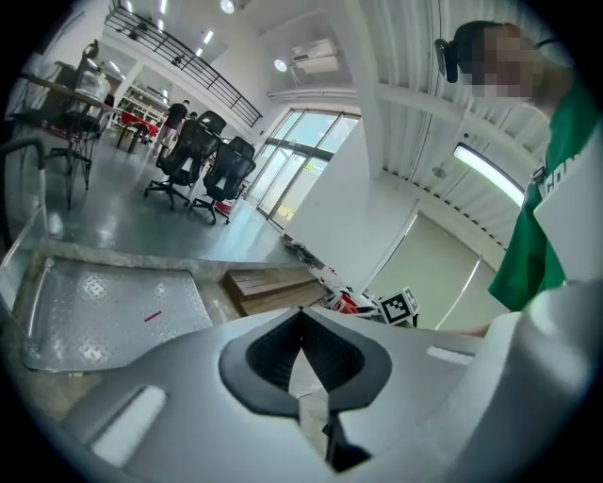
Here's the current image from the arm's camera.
Range to pixel (334, 246) in metres? No need to be exact.
Answer: Relative to the camera, pixel (334, 246) sits at a depth of 3.0 meters.
Distance of pixel (394, 166) relative to pixel (176, 238) in metres? No need to be exact.
Answer: Pixel (176, 238) and pixel (394, 166) are 3.5 meters apart.
Estimate the camera's range to pixel (319, 159). In metres, please. No need to be exact.
Answer: In this image, the depth of pixel (319, 159) is roughly 3.9 meters.
I want to know how far pixel (429, 238) is from the camera. In metres, please. No need to be exact.
Answer: The distance between the lens and pixel (429, 238) is 2.3 meters.
depth from camera for pixel (394, 166)
In metres, please. No need to be exact.
Answer: The camera sees pixel (394, 166) at a depth of 2.3 meters.
If you measured from the camera, how much farther would pixel (321, 161) be than pixel (176, 238) in metres? No need to be exact.
Answer: The range offset of pixel (321, 161) beyond pixel (176, 238) is 2.8 meters.
Judging from the image, how far is pixel (334, 246) from pixel (319, 159) in metres? No need to be exact.
Answer: A straight line from pixel (334, 246) to pixel (319, 159) would be 2.7 meters long.
